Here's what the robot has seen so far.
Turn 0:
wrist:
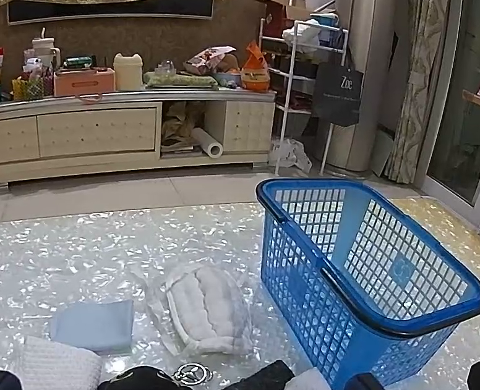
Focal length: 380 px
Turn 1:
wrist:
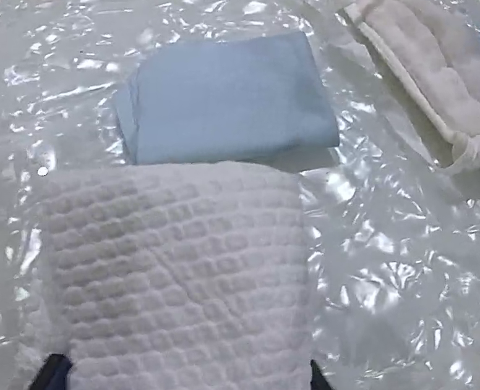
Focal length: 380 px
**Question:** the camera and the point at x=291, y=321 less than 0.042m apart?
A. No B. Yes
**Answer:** A.

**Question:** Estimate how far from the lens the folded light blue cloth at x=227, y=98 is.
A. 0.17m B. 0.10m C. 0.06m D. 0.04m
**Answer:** A.

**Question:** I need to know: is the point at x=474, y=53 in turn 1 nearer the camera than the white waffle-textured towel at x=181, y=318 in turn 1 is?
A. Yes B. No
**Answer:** B.

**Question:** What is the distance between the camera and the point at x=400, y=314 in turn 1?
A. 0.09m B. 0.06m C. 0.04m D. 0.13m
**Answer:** D.

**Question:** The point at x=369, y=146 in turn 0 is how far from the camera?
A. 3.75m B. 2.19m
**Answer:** B.

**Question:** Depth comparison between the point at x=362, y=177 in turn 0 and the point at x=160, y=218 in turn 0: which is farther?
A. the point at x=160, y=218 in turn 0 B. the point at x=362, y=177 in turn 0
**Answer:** B.

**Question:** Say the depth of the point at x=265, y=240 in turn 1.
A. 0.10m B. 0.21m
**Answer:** A.

